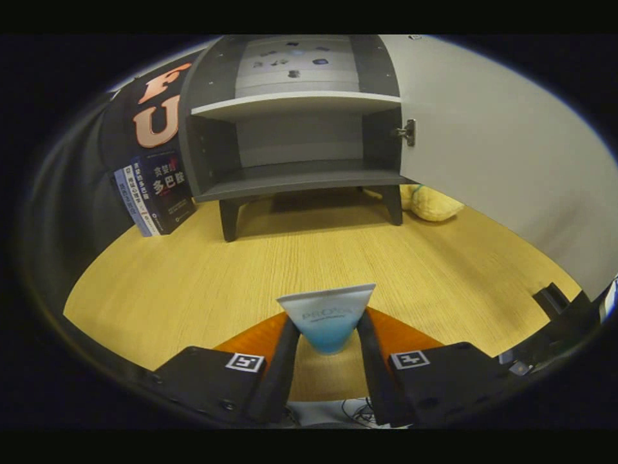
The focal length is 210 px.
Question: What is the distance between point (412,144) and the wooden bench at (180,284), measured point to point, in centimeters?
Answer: Approximately 53.6 cm.

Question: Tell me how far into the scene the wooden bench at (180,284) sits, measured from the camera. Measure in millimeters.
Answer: 321 mm from the camera.

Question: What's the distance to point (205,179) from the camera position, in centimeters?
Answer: 38.7 cm or so.

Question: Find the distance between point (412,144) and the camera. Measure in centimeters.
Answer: The depth is 35.0 cm.

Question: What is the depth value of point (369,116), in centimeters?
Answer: It's 53.4 cm away.

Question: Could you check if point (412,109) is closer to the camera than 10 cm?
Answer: nope

